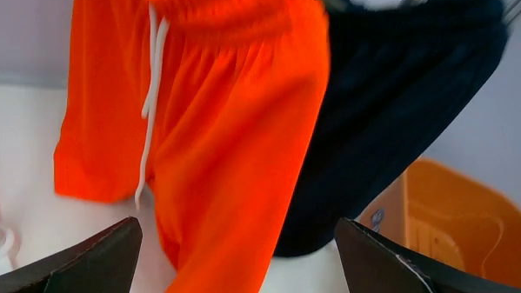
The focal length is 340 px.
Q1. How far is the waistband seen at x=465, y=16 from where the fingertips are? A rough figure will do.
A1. 257 millimetres

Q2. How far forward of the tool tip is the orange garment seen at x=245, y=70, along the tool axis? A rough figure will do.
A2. 98 millimetres

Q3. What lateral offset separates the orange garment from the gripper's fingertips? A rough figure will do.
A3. right: 2 millimetres

